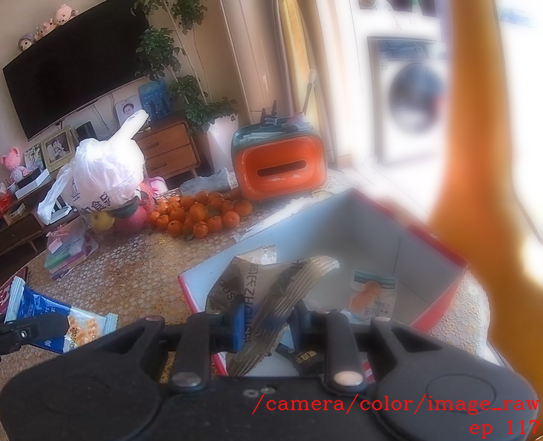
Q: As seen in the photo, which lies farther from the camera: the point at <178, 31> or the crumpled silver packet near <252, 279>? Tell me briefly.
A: It would be the point at <178, 31>.
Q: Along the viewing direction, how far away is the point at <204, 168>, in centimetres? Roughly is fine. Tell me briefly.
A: I'd say 183 cm.
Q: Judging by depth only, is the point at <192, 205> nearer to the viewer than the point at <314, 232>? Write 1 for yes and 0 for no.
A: 0
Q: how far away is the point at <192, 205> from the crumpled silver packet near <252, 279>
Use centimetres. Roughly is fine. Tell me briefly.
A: Roughly 54 cm.
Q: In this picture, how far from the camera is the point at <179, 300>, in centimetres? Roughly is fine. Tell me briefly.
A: About 43 cm from the camera.
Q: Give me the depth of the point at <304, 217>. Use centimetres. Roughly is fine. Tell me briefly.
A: Around 38 cm.
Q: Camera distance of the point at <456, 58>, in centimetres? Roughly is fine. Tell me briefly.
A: I'd estimate 38 cm.
